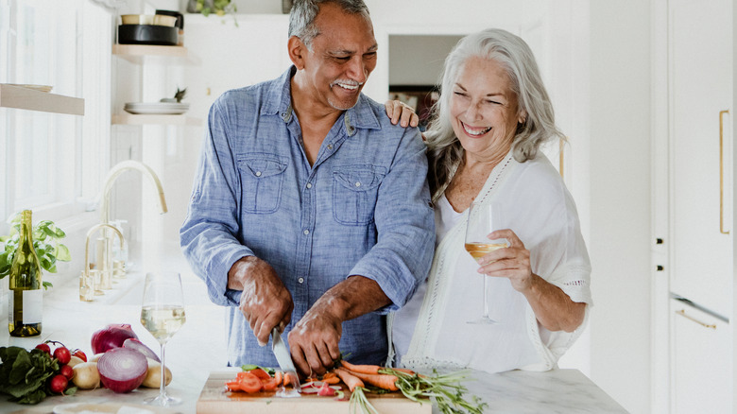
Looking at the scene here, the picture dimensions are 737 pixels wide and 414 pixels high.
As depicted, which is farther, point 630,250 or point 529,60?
point 630,250

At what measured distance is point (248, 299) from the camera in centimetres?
152

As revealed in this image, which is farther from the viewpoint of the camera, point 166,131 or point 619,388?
point 166,131

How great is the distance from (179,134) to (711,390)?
4.39 metres

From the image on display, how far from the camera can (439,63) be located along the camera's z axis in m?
6.40

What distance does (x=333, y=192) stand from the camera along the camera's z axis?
5.99ft

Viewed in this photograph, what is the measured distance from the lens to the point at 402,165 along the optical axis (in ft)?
6.07

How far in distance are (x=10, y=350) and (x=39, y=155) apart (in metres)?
1.83

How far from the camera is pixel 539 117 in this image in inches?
71.2

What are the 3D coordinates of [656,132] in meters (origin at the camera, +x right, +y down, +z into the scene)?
(1.42, -0.37, 3.64)

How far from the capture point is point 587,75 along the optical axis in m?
3.80

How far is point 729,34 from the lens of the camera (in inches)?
111

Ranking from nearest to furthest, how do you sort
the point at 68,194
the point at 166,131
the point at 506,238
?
the point at 506,238, the point at 68,194, the point at 166,131

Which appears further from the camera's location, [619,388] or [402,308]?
[619,388]

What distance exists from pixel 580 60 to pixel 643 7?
401 millimetres

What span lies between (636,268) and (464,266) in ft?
7.59

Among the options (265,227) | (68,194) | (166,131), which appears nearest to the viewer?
(265,227)

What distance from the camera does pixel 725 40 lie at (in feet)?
9.37

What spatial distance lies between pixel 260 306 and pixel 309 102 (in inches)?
24.7

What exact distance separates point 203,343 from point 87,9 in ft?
6.01

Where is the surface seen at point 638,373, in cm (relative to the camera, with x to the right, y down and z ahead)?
(140, 86, 383)

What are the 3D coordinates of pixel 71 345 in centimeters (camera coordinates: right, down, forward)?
(-81, 38, 203)

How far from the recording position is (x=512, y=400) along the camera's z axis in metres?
1.43
